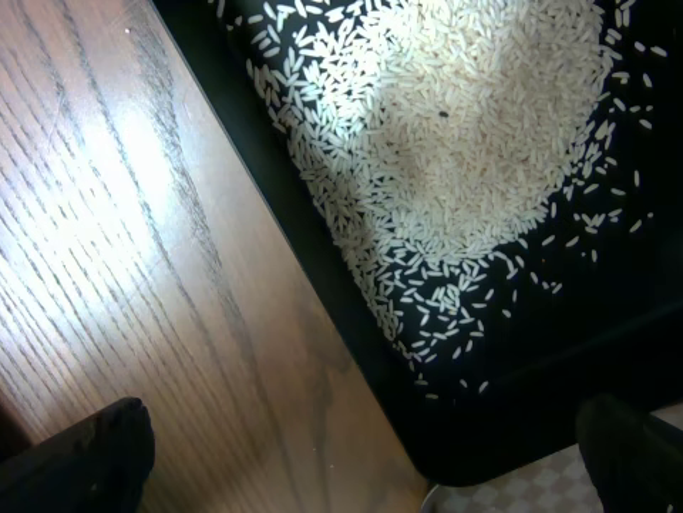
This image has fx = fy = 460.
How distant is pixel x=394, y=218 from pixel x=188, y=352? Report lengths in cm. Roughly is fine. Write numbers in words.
eleven centimetres
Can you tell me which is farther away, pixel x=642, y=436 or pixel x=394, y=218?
pixel x=394, y=218
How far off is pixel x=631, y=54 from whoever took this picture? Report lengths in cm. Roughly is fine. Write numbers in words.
seventeen centimetres
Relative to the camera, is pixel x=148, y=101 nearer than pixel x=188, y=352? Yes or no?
yes
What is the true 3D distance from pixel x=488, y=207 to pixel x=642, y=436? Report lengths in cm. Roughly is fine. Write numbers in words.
thirteen centimetres
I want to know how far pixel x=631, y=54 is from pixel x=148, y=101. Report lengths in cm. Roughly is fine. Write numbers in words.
eighteen centimetres
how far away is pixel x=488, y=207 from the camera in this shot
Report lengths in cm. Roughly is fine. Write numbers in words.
nineteen centimetres
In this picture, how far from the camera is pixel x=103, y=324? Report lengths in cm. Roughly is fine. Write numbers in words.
twenty-one centimetres
